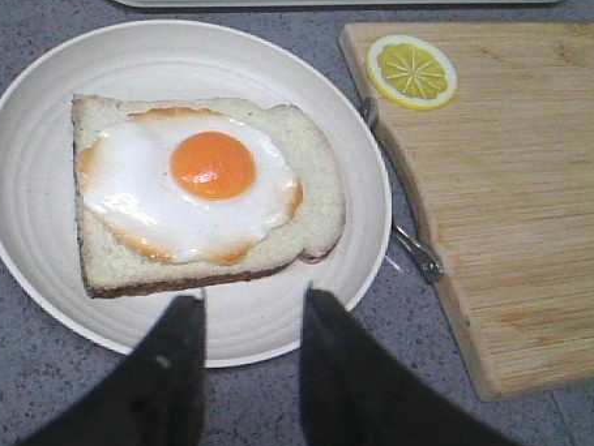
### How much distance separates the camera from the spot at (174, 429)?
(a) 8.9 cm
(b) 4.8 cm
a

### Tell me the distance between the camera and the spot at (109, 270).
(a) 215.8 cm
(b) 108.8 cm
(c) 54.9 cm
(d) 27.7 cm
d

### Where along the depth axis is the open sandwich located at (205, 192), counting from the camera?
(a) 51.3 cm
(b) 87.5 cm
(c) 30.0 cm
c

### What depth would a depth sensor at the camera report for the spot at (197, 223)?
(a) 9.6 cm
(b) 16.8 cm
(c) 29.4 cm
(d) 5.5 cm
c

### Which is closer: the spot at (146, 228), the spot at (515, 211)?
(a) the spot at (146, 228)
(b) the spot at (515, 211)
a

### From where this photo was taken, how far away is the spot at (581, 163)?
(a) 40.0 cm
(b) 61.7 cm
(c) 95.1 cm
a

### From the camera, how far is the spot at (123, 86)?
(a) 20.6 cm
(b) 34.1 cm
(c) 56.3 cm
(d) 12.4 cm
b

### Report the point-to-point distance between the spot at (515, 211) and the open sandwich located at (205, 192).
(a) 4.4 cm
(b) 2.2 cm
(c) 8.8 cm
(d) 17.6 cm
d

